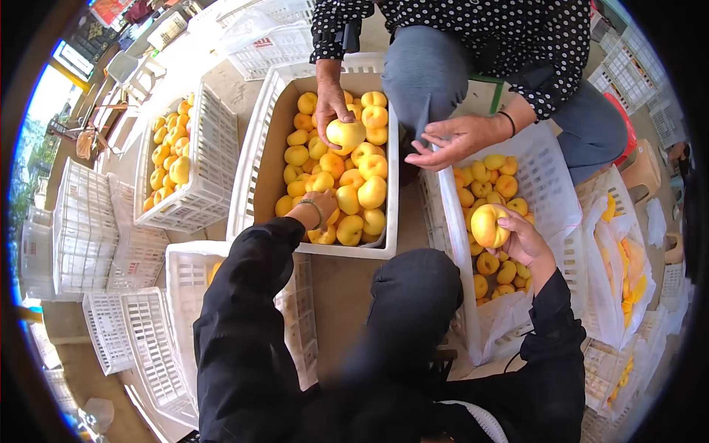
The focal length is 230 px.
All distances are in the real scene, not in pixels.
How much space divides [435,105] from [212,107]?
2.610ft

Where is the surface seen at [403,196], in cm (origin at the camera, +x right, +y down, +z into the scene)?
(14.9, -9.6, 68.5)

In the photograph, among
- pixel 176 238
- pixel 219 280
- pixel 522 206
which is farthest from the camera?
pixel 176 238

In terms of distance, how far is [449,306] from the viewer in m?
0.298

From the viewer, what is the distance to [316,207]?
16.71 inches

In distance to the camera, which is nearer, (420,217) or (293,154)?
(293,154)

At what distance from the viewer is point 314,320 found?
0.680 meters

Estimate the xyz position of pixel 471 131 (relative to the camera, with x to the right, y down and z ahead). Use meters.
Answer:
(0.168, -0.140, 0.276)

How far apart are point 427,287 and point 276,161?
513mm

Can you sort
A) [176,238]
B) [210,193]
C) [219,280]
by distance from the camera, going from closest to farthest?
[219,280] < [210,193] < [176,238]

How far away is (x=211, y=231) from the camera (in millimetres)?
783

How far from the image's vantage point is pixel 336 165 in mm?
599

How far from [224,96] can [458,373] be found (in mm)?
1576

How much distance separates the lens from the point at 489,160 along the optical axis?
55.9 centimetres

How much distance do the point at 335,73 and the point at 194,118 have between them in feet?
1.567

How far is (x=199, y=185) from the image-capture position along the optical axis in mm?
522

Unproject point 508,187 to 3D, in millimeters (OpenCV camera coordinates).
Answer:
(460, -122, 563)

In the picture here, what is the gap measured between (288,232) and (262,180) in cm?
27.1

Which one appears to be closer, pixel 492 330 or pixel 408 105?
pixel 408 105

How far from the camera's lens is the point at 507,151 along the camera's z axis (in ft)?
1.770

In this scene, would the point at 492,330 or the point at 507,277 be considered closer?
the point at 492,330

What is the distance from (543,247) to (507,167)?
15.82 inches

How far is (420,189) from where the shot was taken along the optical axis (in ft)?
2.216
